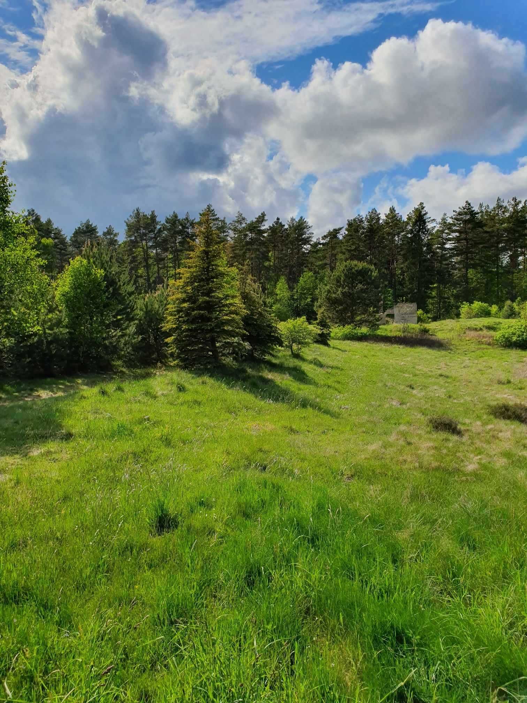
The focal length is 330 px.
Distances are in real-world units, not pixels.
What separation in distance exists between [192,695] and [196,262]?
15.6 metres

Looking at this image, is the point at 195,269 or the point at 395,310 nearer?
the point at 195,269

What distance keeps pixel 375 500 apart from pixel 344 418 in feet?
22.3

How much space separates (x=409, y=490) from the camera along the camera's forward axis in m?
5.30

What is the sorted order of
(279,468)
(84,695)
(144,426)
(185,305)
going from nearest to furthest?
(84,695) < (279,468) < (144,426) < (185,305)

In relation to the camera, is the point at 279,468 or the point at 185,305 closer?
the point at 279,468

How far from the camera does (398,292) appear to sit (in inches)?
2562

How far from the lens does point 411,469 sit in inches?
272

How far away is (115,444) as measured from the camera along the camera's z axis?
21.0 ft

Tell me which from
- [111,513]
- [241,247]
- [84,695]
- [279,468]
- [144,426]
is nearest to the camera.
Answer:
[84,695]

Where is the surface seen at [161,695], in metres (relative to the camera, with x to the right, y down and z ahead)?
(-0.55, 1.86, 1.80)

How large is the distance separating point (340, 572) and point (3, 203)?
19226 millimetres

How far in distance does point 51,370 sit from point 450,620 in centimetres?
2093

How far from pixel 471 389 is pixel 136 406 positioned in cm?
1745

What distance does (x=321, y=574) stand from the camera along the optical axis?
279 cm

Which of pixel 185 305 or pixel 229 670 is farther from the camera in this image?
pixel 185 305

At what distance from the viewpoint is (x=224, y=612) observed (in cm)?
240

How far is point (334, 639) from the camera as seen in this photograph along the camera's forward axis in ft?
7.28

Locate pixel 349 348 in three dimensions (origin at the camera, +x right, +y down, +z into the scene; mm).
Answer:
(8631, -296, 33406)

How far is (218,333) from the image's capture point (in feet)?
51.3

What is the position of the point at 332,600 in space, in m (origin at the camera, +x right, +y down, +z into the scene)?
(0.52, 1.86, 2.49)

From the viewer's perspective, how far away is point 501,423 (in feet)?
39.0

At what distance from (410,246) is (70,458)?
65.2m
